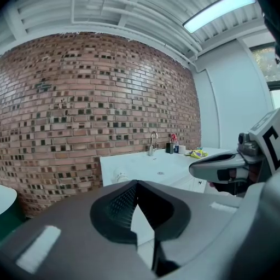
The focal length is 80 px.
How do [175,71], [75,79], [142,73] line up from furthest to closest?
[175,71]
[142,73]
[75,79]

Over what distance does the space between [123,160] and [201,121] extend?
1.754 m

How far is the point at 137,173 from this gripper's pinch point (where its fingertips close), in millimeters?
406

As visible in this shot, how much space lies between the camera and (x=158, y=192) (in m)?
0.068

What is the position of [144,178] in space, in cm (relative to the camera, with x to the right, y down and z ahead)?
(2.5, 20.2, 40.9)

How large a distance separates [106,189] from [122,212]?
0.029 metres

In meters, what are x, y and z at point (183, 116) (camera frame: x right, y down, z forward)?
(0.698, -0.371, 1.216)

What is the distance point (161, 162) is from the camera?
696mm

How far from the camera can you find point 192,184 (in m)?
0.571

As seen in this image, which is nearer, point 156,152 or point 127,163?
point 127,163

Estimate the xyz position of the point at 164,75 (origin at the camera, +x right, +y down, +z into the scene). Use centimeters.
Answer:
(38.4, -96.9, 103.5)

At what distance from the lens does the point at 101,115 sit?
26.69 inches

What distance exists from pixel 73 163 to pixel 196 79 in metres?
2.611

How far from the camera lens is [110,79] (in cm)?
69.4

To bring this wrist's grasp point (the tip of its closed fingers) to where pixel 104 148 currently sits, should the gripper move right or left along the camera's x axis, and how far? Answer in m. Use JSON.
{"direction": "left", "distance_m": 0.321}

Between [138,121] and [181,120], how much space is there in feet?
2.433

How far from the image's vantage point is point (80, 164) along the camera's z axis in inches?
23.76

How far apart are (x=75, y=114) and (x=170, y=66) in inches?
64.26

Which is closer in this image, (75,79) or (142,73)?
(75,79)

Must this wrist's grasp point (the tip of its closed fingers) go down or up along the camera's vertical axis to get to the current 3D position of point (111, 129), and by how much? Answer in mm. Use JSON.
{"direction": "up", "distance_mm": 146}

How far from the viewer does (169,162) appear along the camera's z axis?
0.677m

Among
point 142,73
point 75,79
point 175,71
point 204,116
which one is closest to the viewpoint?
point 75,79

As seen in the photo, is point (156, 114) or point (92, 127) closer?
point (92, 127)

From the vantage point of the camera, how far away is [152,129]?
0.935 m

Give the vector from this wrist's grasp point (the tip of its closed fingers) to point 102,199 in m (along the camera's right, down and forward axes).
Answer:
(-0.032, -0.005, -0.057)

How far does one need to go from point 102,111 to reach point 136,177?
0.612m

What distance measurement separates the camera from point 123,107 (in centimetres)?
77.3
